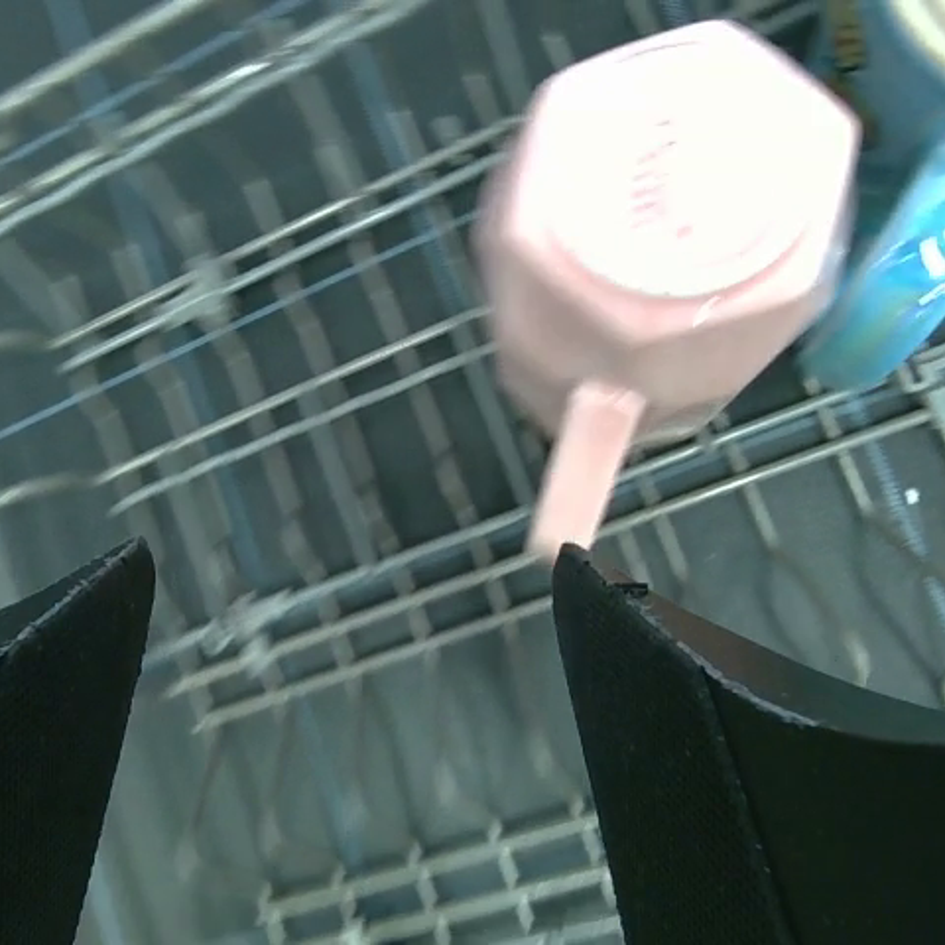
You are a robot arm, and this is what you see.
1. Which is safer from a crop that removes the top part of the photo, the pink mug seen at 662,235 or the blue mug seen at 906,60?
the pink mug
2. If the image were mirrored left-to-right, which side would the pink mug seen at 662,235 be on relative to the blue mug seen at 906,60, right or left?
right
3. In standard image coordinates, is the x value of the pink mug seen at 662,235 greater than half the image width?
yes
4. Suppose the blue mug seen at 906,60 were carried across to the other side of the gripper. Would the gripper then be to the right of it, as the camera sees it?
yes
